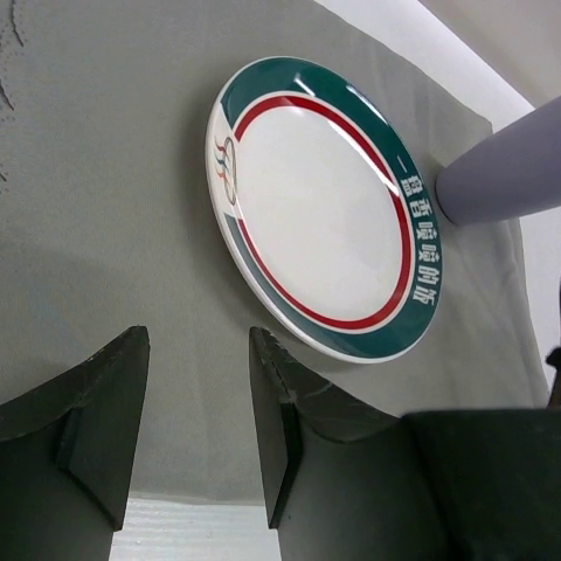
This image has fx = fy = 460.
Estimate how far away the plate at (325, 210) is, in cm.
27.1
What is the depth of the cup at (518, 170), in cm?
35.9
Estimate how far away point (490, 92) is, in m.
0.556
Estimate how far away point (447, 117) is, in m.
0.421
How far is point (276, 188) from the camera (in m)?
0.278
